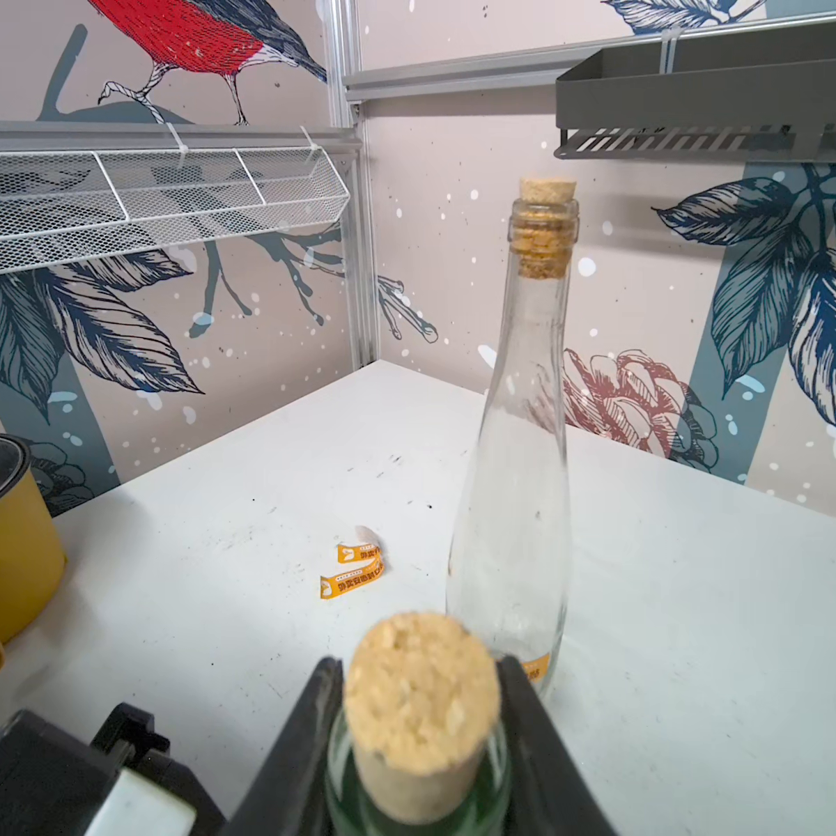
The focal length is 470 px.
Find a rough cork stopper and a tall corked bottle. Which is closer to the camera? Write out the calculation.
Rough cork stopper: at (544, 219), depth ≈ 18.9 cm
Tall corked bottle: at (507, 584), depth ≈ 25.4 cm
Comparison: 18.9 < 25.4
Closer to the camera: rough cork stopper
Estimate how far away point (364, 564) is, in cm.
46.1
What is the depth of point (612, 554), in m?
0.470
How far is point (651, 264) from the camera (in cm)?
57.3
